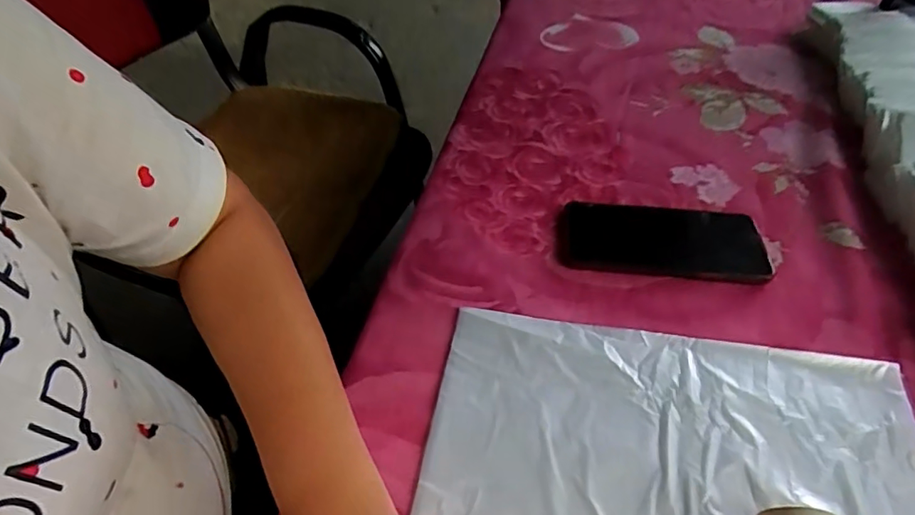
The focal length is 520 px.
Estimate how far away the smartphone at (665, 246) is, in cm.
43.9
